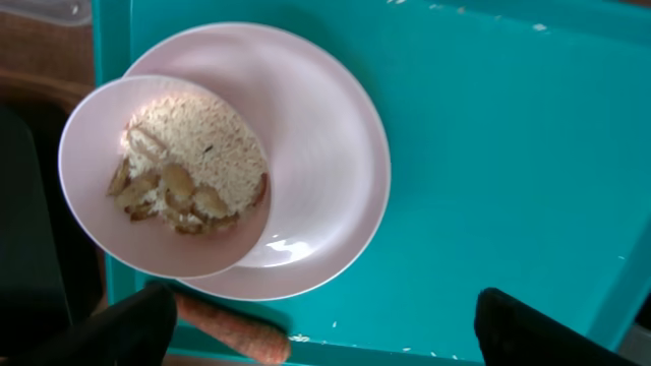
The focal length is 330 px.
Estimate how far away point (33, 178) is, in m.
0.208
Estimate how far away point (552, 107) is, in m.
0.223
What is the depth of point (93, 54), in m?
0.210
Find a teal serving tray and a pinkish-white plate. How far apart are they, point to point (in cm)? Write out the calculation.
Teal serving tray: at (505, 80), depth ≈ 21.7 cm
Pinkish-white plate: at (299, 98), depth ≈ 21.3 cm
Difference across the image ≈ 13.6 cm
Depth difference = 21.7 - 21.3 = 0.4 cm
Distance = √(difference across the image² + depth difference²) = √(13.6² + 0.4²) = 13.6 cm
